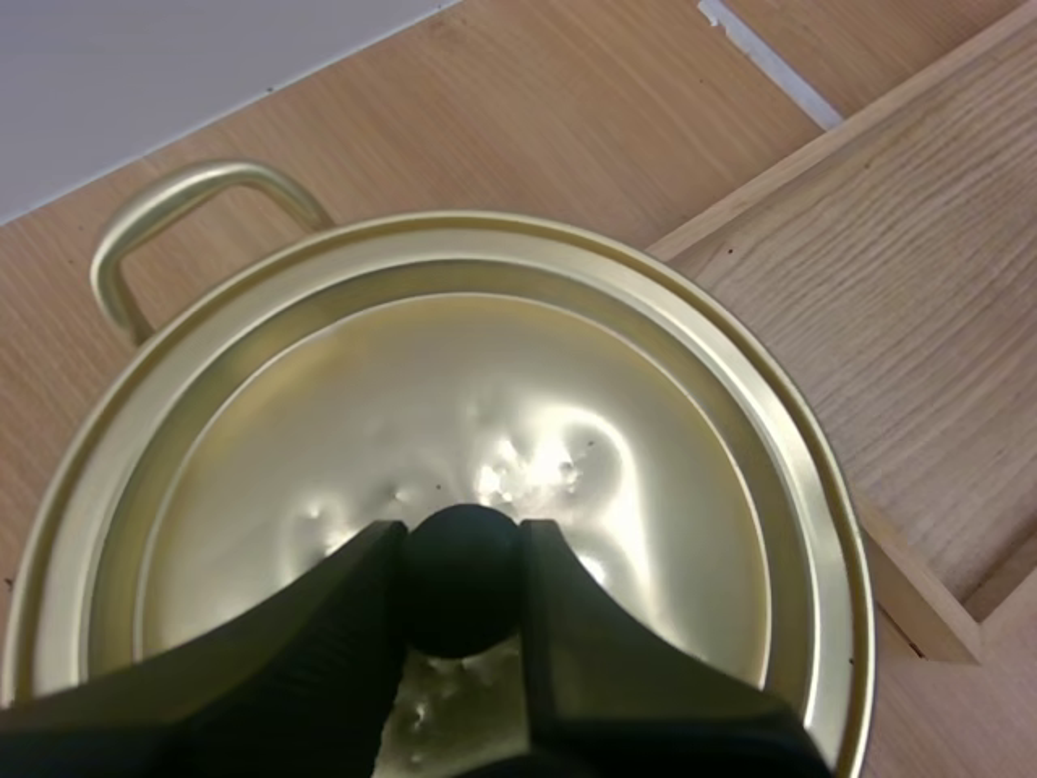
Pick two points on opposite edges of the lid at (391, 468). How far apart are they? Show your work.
Real size ≈ 16.7 cm
Edge pixels: (76, 441), (849, 509)
Size in the image = √((849 - 76)² + (509 - 441)²) = 776 px
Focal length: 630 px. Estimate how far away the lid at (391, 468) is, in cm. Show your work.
Distance = focal length × real size / size in the image = 630 × 16.7 / 776 = 13.6 cm
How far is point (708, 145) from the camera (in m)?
0.261
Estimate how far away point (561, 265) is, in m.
0.152
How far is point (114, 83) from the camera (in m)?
0.242
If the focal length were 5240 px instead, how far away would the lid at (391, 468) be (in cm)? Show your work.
Distance = focal length × real size / size in the image = 5240 × 16.7 / 776 = 112.8 cm
